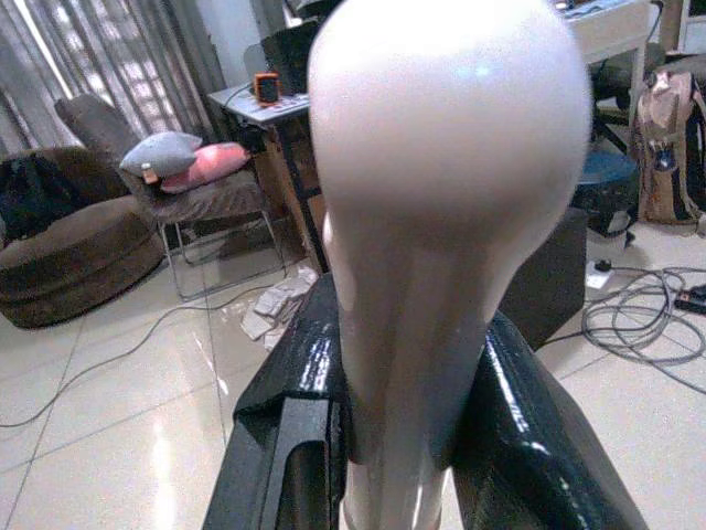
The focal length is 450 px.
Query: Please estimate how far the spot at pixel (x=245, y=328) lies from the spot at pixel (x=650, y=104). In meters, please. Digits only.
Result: 1.330
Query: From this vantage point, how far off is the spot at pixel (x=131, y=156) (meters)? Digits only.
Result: 1.426
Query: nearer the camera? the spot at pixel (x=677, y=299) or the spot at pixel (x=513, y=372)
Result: spot at pixel (x=513, y=372)
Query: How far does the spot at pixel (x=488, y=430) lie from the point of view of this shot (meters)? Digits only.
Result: 0.059
